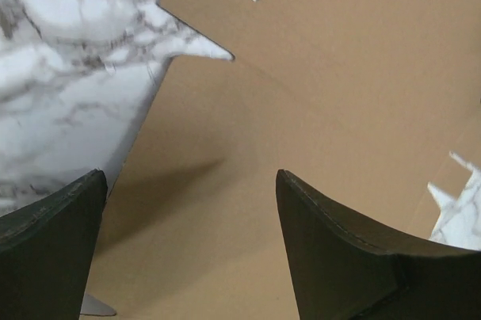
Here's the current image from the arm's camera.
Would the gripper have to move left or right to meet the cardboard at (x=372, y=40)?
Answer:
right
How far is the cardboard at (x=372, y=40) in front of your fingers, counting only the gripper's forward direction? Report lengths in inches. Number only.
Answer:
3.2
